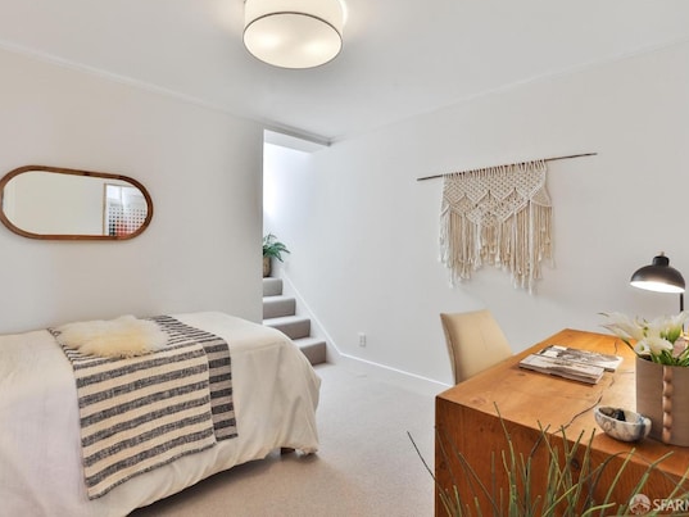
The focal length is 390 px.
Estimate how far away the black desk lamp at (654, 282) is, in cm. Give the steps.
Edge pixels: (630, 277), (684, 306)
Real size ≈ 26.9 cm
Size in pixels = √((684 − 630)² + (306 − 277)²) = 61 px
Depth = focal length × real size / size in pixels = 390 × 26.9 / 61 = 172.0 cm
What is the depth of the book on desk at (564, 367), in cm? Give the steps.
Edge pixels: (527, 355), (615, 371)
Real size ≈ 33.3 cm
Size in pixels = √((615 − 527)² + (371 − 355)²) = 89 px
Depth = focal length × real size / size in pixels = 390 × 33.3 / 89 = 145.9 cm
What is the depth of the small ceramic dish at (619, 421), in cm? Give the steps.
Edge pixels: (594, 417), (650, 430)
Real size ≈ 13.3 cm
Size in pixels = √((650 − 594)² + (430 − 417)²) = 57 px
Depth = focal length × real size / size in pixels = 390 × 13.3 / 57 = 91.0 cm
